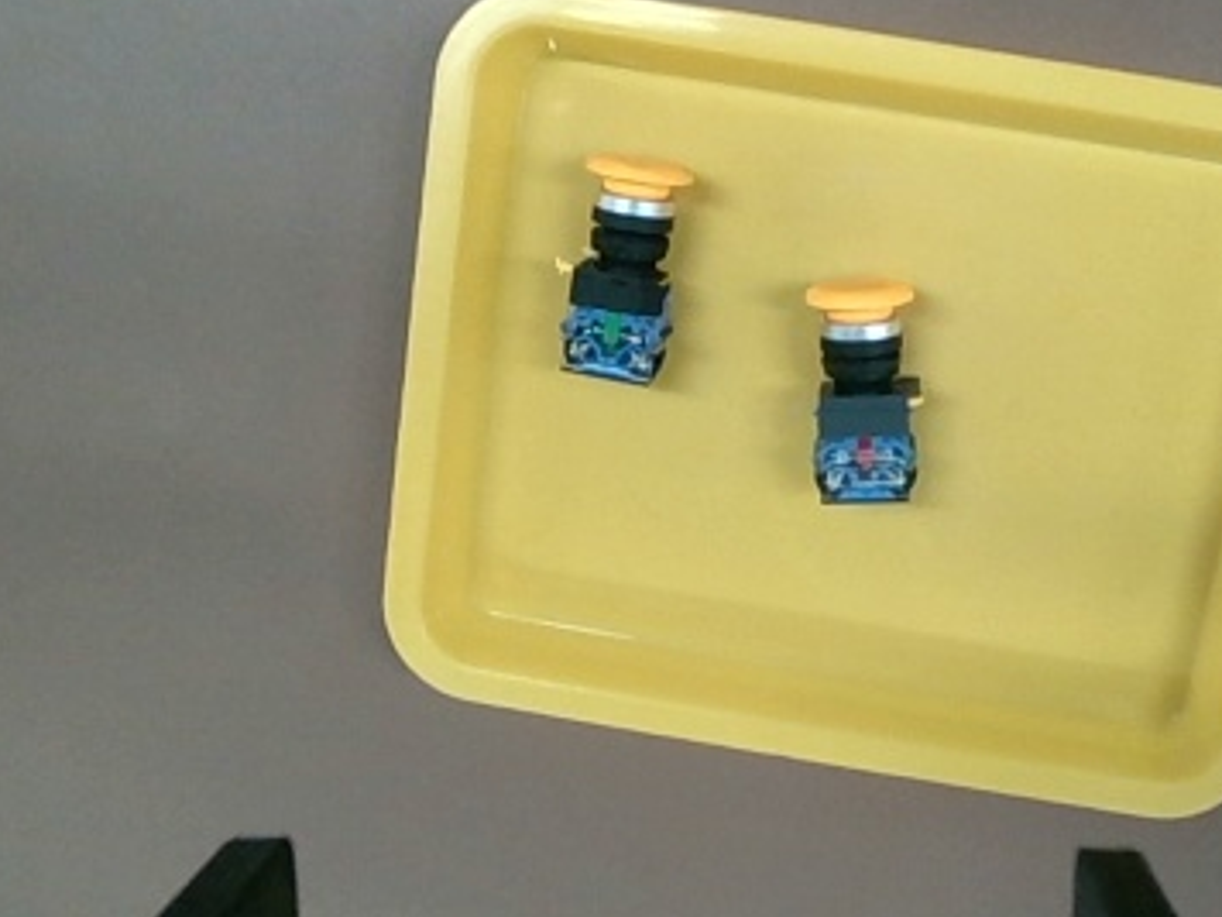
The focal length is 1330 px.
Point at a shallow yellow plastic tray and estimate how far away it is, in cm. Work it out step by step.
Location: (1141, 255)
Opposite edges: (813, 757), (930, 45)
Size in pixels = √((930 − 813)² + (757 − 45)²) = 722 px
Actual size ≈ 26.3 cm
Depth = focal length × actual size / size in pixels = 1330 × 26.3 / 722 = 48.4 cm
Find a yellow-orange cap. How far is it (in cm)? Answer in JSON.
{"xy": [866, 297], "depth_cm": 46.2}
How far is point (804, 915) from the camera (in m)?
0.541
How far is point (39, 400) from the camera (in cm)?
52.3
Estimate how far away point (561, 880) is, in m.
0.546
